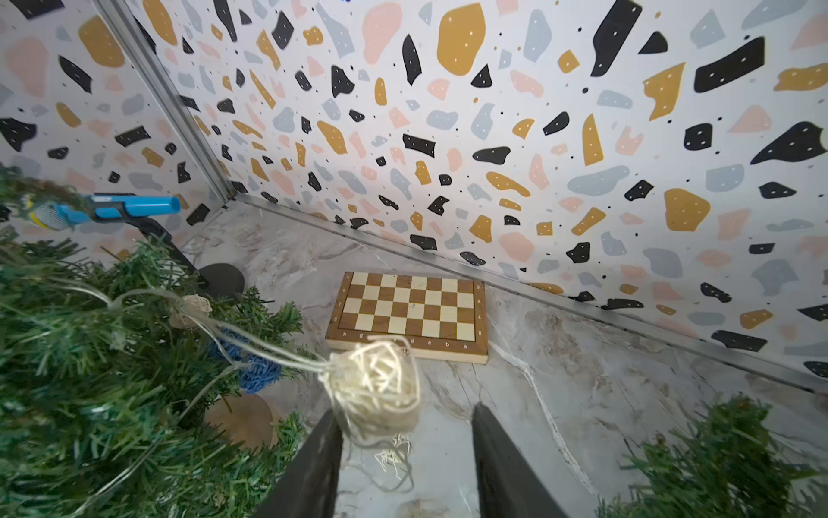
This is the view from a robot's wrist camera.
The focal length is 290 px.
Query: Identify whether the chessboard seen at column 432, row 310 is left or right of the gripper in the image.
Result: right
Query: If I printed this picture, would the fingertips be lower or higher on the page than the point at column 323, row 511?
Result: higher
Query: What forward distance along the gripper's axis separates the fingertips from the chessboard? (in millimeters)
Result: 309
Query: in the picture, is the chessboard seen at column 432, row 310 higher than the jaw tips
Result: yes
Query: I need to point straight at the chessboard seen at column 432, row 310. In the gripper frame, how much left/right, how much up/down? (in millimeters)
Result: right 36, down 183
